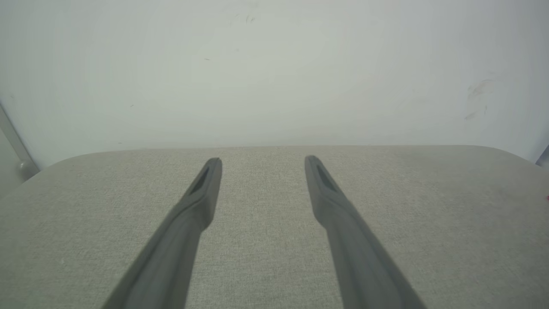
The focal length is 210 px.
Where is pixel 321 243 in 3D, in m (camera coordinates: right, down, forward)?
(0.057, 0.112, 0.244)

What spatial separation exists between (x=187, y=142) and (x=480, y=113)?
3.184 feet

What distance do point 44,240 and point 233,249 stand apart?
22.7 cm

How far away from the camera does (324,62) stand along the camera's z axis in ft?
1.825

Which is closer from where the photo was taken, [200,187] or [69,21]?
[200,187]

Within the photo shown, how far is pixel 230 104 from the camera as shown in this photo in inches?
22.99

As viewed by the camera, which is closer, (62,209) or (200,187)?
(200,187)

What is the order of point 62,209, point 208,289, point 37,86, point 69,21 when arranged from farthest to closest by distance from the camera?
point 37,86, point 69,21, point 62,209, point 208,289

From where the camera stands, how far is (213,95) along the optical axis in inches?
22.33

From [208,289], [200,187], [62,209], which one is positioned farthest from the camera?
[62,209]

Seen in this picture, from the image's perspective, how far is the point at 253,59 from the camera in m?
0.534

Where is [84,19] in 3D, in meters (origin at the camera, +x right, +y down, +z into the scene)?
(-0.426, -0.287, 0.453)

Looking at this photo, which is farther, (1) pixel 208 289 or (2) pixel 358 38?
(2) pixel 358 38

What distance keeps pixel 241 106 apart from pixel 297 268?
45.7 centimetres

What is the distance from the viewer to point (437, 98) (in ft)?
2.125

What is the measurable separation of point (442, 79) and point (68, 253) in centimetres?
89.7

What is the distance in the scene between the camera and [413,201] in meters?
0.310

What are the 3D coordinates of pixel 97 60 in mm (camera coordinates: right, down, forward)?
(-426, -210, 497)

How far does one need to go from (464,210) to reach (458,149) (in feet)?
0.892

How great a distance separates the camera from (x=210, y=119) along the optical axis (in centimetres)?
59.8

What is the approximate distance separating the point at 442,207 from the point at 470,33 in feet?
1.886

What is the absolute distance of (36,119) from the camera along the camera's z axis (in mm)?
548

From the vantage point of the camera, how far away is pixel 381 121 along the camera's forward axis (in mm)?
663
